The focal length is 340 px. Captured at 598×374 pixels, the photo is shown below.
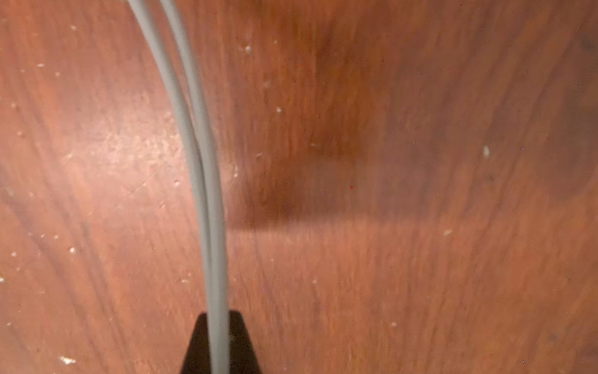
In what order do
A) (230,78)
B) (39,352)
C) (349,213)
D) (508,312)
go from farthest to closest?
(39,352) → (508,312) → (349,213) → (230,78)

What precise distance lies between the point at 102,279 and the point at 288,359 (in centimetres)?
8.2

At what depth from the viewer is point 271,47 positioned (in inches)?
3.27

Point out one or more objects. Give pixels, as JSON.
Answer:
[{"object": "white cable", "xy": [204, 132]}]

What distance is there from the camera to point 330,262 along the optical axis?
124 millimetres

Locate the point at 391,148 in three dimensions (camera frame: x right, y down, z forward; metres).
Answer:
(0.023, -0.010, 0.100)

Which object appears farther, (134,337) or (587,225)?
(134,337)

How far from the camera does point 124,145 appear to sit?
0.10m

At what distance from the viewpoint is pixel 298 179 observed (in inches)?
4.13

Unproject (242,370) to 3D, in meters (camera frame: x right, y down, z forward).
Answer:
(-0.013, 0.035, 0.076)

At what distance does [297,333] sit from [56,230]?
3.92 inches

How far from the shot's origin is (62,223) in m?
0.11

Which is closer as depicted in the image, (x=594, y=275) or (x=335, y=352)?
(x=594, y=275)

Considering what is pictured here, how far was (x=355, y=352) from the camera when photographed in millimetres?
150

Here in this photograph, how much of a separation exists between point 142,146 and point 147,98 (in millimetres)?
15

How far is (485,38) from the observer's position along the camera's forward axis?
85 mm

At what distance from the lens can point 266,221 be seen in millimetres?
114
